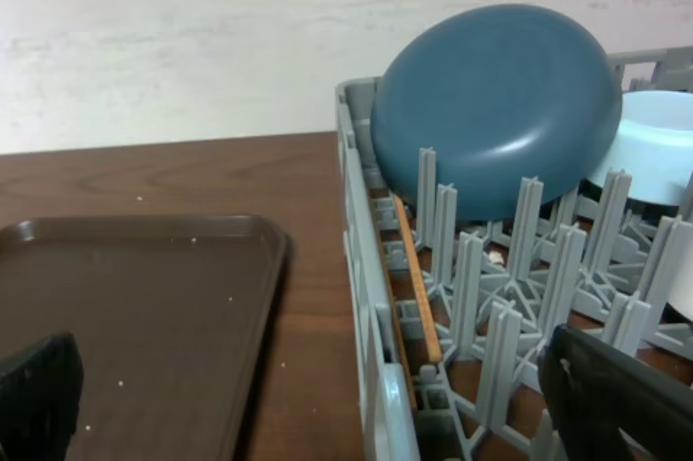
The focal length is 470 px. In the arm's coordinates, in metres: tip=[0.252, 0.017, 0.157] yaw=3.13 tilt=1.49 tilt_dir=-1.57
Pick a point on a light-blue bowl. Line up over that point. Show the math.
Light-blue bowl: pixel (682, 129)
Where the gripper would land: below the image
Error right in the image ≈ 0.248 m
Error up in the image ≈ 0.235 m
Image right, in the arm's axes = (cos(yaw), sin(yaw)) = (cos(3.13), sin(3.13)) = (-1.000, 0.012)
Image up, in the arm's axes = (-sin(yaw), cos(yaw)) = (-0.012, -1.000)
Move = error right * image right + error up * image up = 0.248 * (-1.000, 0.012) + 0.235 * (-0.012, -1.000) = (-0.251, -0.232) m
Target = tip + move = (0.252, 0.017) + (-0.251, -0.232) = (0.001, -0.215) m
Length of the move = sqrt((-0.251)^2 + (-0.232)^2) = 0.342 m
Lined up before the move (within 0.02 m)? 0.342 >= 0.02, so no
